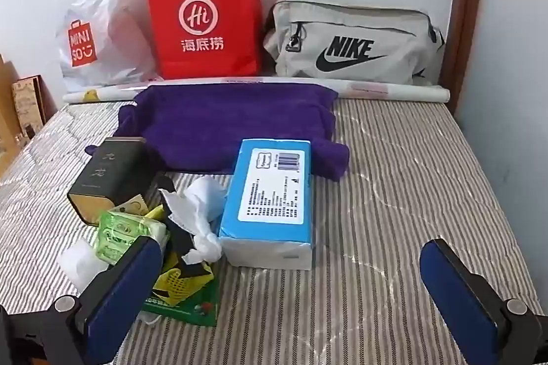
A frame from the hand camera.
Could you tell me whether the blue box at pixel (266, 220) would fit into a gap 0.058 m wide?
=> no
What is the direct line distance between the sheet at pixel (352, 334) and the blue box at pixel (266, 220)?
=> 0.142 m
